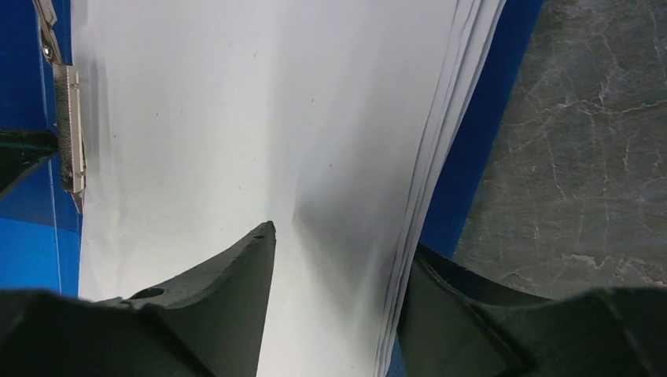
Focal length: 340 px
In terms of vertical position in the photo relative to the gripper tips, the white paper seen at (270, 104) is further up.
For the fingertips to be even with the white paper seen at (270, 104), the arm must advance 5.6 cm.
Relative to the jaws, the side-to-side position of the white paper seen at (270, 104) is 2.9 cm left.
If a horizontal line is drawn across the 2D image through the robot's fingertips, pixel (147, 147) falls above it.
